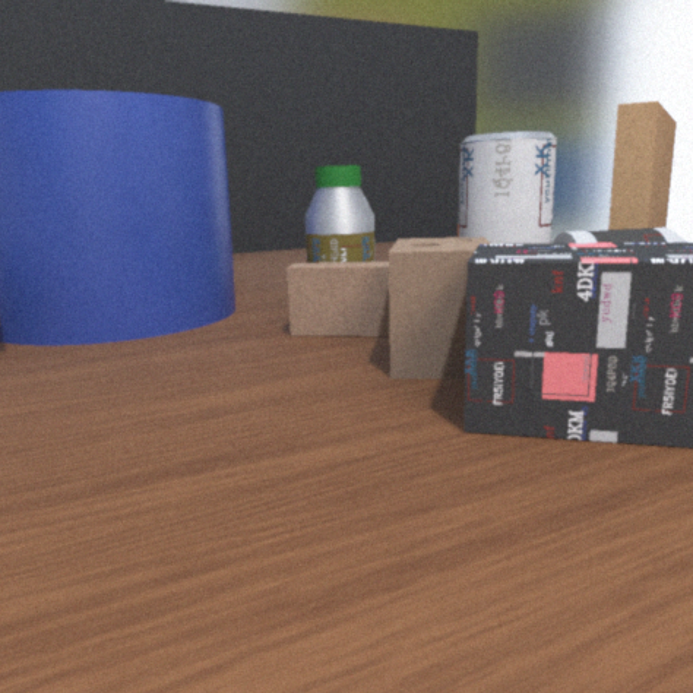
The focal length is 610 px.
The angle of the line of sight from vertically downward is 76°.
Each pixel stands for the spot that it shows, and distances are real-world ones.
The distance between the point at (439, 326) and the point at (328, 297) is 4 inches.
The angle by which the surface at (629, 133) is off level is 90°.
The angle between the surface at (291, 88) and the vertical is 0°.
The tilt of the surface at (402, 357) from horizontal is 90°.
